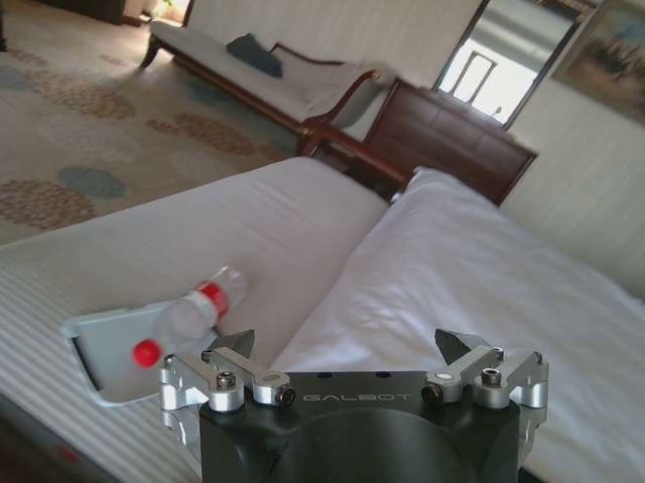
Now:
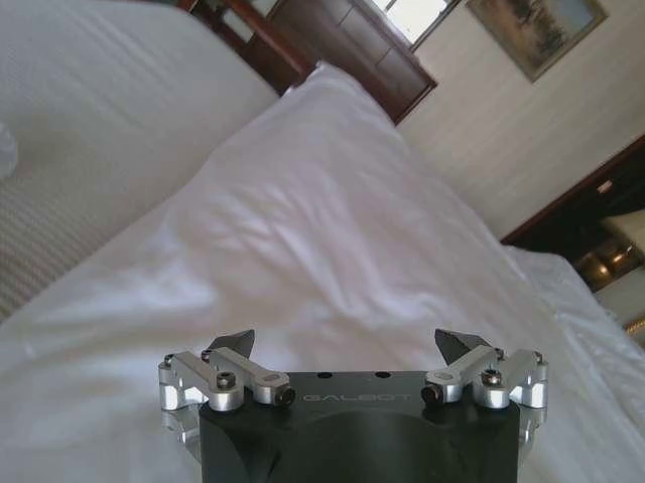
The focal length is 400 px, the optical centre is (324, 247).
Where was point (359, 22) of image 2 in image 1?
[449, 120]
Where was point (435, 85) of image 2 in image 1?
[536, 155]
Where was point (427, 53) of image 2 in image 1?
[522, 128]
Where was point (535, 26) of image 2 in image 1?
[633, 76]
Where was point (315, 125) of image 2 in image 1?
[419, 229]
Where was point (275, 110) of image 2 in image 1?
[385, 219]
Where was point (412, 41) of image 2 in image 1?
[503, 121]
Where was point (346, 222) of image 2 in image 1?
[449, 303]
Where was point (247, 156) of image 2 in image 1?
[371, 265]
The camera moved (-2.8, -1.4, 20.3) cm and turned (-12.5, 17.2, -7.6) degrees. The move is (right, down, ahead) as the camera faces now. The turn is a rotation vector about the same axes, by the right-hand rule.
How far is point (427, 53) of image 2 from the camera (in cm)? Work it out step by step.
In image 1: (522, 128)
Lens distortion: small
Corrected for the turn = (522, 128) rotated by (12.5, -17.2, 7.6) degrees = (417, 63)
Shift in x = 417 - 427 = -10 px
Pixels from centre = 417 - 324 = 93 px
Depth = (focal length * move right - pixels from centre * move ahead) / shift = (400 * (-2.8) - 93 * 20.3) / (-10) = (-1120 - 1887.9) / (-10) = -3007.9 / (-10) = 300.8 cm
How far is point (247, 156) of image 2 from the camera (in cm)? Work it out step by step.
In image 1: (371, 265)
Lens distortion: small
Corrected for the turn = (371, 265) rotated by (12.5, -17.2, 7.6) degrees = (253, 174)
Shift in y = 174 - 156 = 18 px
Pixels from centre = 174 - 247 = -73 px
Depth = (focal length * move down - pixels from centre * move ahead) / shift = (400 * (-1.4) - (-73) * 20.3) / 18 = (-560 - (-1481.9)) / 18 = 921.9 / 18 = 51.2 cm
